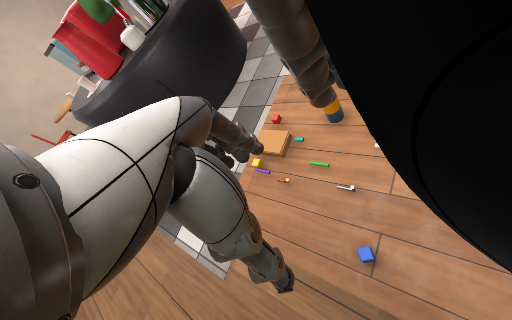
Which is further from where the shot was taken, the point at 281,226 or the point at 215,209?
the point at 281,226

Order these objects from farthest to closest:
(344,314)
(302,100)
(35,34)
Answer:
1. (35,34)
2. (344,314)
3. (302,100)

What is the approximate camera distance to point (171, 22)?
205.9 cm

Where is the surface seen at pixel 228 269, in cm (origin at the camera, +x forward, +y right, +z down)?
(160.0, -20.5, 81.5)

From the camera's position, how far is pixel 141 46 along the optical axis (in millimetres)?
2054

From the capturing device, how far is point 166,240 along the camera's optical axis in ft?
7.01

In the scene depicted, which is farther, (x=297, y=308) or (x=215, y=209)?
(x=297, y=308)

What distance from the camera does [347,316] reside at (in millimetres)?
1106

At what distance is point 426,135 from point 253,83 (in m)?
2.65

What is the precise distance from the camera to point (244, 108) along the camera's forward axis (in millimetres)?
2389

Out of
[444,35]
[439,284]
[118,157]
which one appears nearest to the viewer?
[444,35]

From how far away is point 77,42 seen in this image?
1.90 m

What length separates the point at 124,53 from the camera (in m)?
2.40

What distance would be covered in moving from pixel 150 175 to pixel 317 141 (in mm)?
700

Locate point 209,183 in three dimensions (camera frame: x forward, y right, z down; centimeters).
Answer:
(8.6, -1.9, 0.9)

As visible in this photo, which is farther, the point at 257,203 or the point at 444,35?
the point at 257,203

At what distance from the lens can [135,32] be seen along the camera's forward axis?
6.553 feet

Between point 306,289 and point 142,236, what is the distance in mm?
1447

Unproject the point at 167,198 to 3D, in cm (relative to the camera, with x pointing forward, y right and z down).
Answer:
(7.3, -3.0, 1.3)

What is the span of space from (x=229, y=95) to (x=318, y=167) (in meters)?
2.24

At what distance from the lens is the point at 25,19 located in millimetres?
5098

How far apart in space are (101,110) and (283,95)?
7.239 feet

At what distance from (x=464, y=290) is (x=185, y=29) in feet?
8.46
